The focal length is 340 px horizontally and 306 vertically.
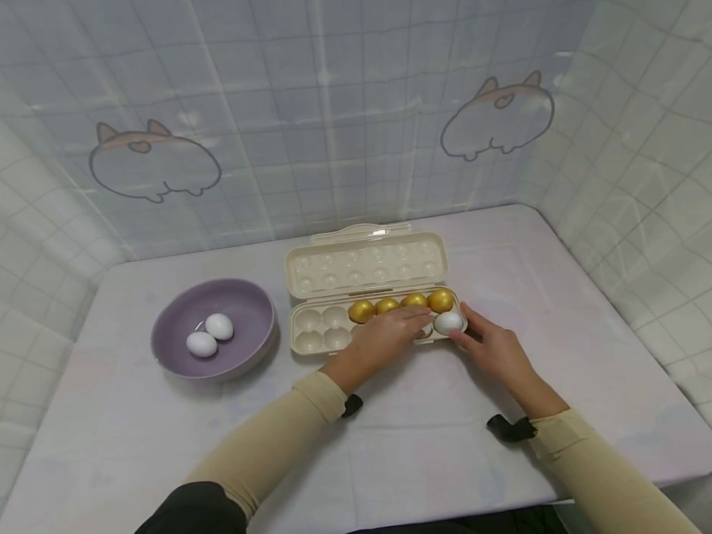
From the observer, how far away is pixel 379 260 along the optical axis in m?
0.662

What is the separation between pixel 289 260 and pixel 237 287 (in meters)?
0.110

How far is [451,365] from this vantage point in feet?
1.884

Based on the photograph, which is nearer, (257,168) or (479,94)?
(479,94)

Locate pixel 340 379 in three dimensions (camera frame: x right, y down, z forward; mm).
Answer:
(-22, 171, 472)

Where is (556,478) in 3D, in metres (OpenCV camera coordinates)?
(0.253, 0.295, 0.436)

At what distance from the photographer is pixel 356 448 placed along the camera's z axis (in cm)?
50.7

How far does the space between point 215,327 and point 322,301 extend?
19.5 cm

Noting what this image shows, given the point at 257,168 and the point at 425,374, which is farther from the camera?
the point at 257,168

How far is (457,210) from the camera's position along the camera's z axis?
80.9 cm

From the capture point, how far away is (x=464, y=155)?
67.4 cm

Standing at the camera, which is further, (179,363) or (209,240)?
(209,240)

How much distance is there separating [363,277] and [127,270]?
22.17 inches

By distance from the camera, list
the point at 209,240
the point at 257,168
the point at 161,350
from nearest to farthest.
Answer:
the point at 161,350, the point at 257,168, the point at 209,240

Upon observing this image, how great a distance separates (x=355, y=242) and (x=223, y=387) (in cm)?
36.5

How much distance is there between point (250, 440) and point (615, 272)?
0.646m

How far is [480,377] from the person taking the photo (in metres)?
0.527

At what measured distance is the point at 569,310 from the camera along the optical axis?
62.2 cm

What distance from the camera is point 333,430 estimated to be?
529mm

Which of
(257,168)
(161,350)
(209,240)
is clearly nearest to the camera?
(161,350)

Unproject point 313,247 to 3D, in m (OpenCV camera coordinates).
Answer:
(-0.079, -0.041, 0.644)

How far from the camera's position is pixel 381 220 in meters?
0.798

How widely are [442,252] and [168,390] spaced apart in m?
0.555
